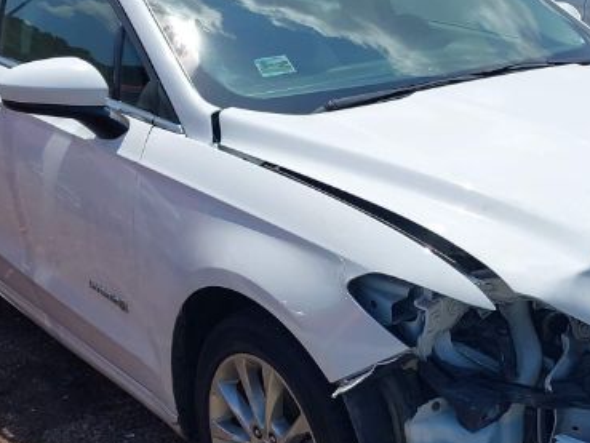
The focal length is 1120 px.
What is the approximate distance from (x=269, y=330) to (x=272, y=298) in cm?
12

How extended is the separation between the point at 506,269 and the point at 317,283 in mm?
459

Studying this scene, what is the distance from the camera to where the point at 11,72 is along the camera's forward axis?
10.7 ft

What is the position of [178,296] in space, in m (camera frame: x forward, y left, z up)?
(3.00, 0.30, -0.20)

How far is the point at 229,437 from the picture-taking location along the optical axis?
2.99 metres

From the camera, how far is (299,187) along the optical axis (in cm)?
271

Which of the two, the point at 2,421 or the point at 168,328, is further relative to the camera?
the point at 2,421

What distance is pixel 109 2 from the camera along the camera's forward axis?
11.4ft

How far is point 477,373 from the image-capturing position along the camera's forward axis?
7.98ft

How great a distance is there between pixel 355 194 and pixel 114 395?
183 centimetres

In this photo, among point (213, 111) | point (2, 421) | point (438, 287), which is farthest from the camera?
point (2, 421)

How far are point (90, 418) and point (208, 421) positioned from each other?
40.3 inches

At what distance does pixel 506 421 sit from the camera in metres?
2.42

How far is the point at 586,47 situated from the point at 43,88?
1796mm

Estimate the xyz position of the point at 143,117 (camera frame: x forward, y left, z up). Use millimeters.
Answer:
(3225, 426, 295)

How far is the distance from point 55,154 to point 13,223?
47cm

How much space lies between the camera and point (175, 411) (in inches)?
127

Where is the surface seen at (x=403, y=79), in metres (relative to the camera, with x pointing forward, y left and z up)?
(3.26, -0.32, 0.42)

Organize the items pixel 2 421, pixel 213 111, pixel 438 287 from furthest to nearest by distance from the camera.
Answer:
pixel 2 421 → pixel 213 111 → pixel 438 287

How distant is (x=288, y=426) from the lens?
109 inches

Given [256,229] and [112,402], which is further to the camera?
[112,402]

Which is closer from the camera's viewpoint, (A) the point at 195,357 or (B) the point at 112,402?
(A) the point at 195,357

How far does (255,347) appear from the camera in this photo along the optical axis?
9.01ft
